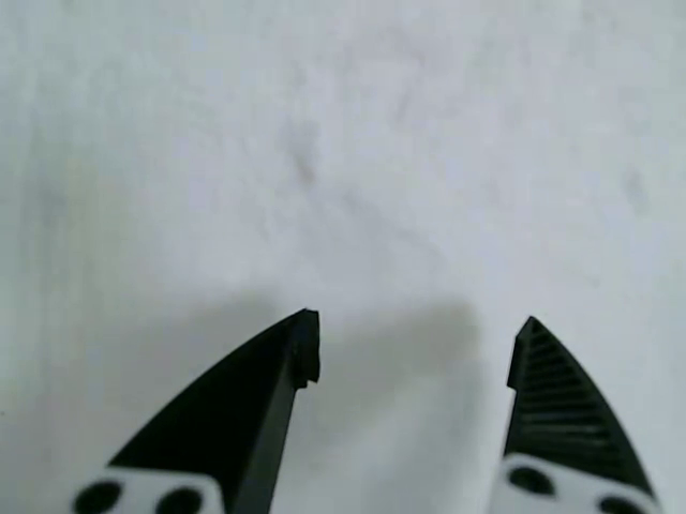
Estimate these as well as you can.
In this image, the depth of the spot at pixel (167,368) is roughly 14 centimetres.
Seen from the camera, the spot at pixel (270,230) lies at a depth of 15 centimetres.
The spot at pixel (503,295) lies at roughly 14 centimetres from the camera.
Seen from the camera, the spot at pixel (207,182) lies at a depth of 15 centimetres.
Looking through the camera, the spot at pixel (401,437) is about 13 centimetres away.
Measured from the camera, the spot at pixel (359,185) is 14 centimetres away.
The distance between the camera and the spot at pixel (506,112) comes out to 14 centimetres.
